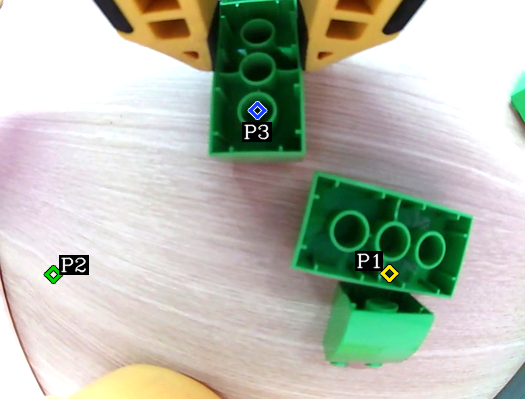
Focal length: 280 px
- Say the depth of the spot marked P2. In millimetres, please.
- around 125mm
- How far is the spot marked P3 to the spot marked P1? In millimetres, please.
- around 77mm
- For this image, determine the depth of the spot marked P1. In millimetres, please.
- around 91mm
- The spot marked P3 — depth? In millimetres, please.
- around 96mm
